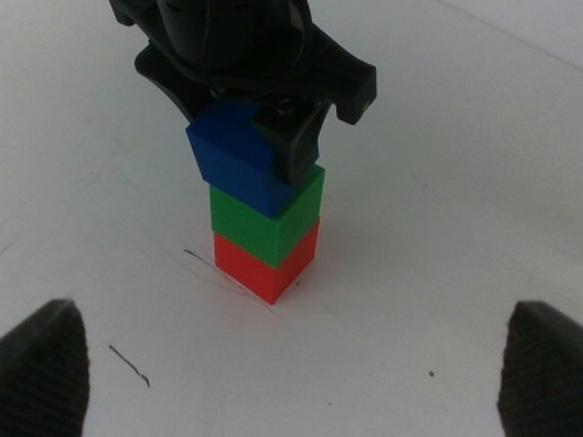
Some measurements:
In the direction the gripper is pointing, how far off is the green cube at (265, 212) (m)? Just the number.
0.240
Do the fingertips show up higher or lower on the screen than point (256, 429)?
higher
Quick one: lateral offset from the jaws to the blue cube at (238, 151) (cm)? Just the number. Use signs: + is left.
1.8
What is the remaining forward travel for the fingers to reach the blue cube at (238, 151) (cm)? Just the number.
22.0
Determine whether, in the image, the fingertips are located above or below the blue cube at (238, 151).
below
